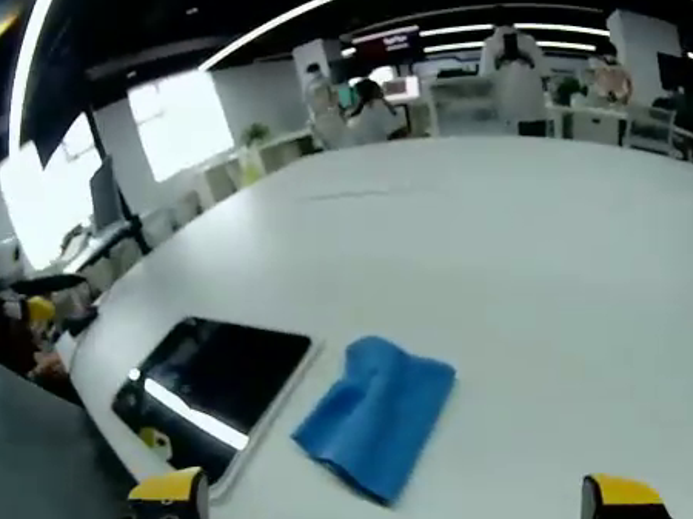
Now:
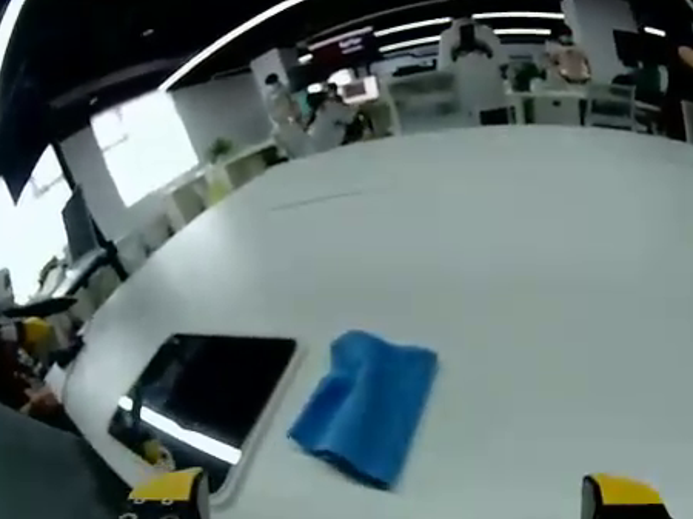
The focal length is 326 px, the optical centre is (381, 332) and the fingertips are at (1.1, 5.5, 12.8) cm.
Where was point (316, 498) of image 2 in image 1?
[317, 504]
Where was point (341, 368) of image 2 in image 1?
[354, 375]
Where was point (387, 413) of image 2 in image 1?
[397, 427]
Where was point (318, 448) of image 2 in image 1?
[321, 456]
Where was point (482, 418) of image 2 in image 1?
[494, 441]
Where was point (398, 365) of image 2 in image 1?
[413, 377]
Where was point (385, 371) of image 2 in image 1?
[400, 383]
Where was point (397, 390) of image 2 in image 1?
[410, 403]
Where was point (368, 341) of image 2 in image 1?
[386, 348]
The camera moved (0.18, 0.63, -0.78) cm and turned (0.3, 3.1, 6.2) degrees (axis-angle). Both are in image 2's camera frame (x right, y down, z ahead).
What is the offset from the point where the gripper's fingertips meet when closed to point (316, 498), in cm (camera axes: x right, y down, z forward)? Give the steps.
In image 1: (317, 504)
Lens distortion: too large to triangulate
Depth by eye ≈ 17.6 cm
Right of the camera ≈ -3.9 cm
Down from the camera ≈ 10.0 cm
From the fingertips = (right, down, depth) − fingertips = (-3.9, 10.0, 17.6) − (1.1, 5.5, 12.8) = (-5.0, 4.5, 4.8) cm
Between the fingers? no
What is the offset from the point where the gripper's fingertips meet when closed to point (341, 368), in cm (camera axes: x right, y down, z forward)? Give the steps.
In image 1: (354, 375)
Lens distortion: too large to triangulate
Depth by eye ≈ 23.1 cm
Right of the camera = (x − centre x) × depth / focal length = (341 − 381) × 23.1 / 326 = -2.8 cm
Down from the camera = (y − centre y) × depth / focal length = (368 − 332) × 23.1 / 326 = 2.6 cm
From the fingertips = (right, down, depth) − fingertips = (-2.8, 2.6, 23.1) − (1.1, 5.5, 12.8) = (-3.9, -2.9, 10.3) cm
Between the fingers? no
